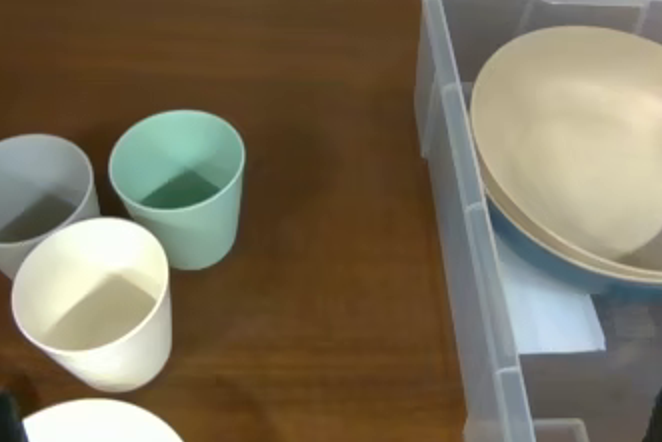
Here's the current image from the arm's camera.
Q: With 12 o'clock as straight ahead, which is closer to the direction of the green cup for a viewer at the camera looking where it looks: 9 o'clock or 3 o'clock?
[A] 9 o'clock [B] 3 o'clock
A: [A]
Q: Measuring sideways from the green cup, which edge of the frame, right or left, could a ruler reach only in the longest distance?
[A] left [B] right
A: [B]
